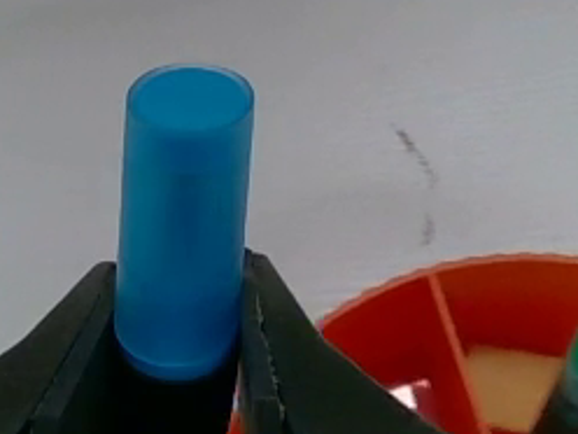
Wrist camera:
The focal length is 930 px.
<question>Any idea how wide the blue-capped marker near 189,115 is (centimetres)?</question>
<answer>Around 1.5 cm</answer>
<question>What size is the blue-capped marker near 189,115 along its longest edge (centimetres)?</question>
<answer>Around 3.9 cm</answer>
<question>Report the depth value at the blue-capped marker near 189,115. Measure in centimetres.</question>
<answer>Around 10.6 cm</answer>
